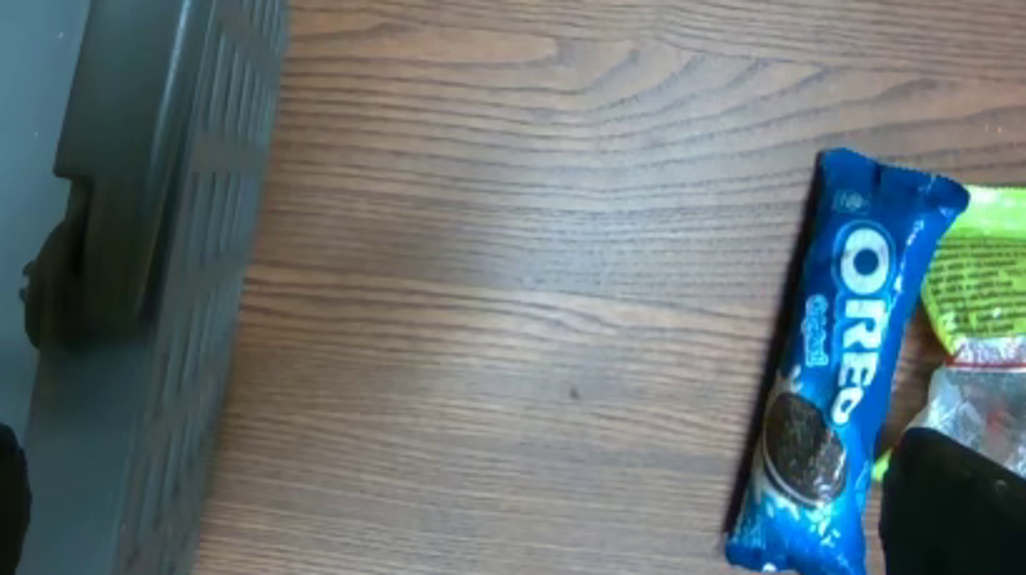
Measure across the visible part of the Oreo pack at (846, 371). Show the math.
Physical size ≈ 18.8 cm
Edge pixels: (796, 571), (897, 169)
Size in the image = √((897 - 796)² + (571 - 169)²) = 414 px
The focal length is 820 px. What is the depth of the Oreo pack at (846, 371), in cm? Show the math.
Distance = focal length × physical size / size in the image = 820 × 18.8 / 414 = 37.2 cm
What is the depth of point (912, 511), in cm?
8.2
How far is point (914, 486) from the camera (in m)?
0.08
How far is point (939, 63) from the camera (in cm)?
39.8
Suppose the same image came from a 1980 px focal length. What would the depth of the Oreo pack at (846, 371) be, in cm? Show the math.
Distance = focal length × physical size / size in the image = 1980 × 18.8 / 414 = 89.9 cm
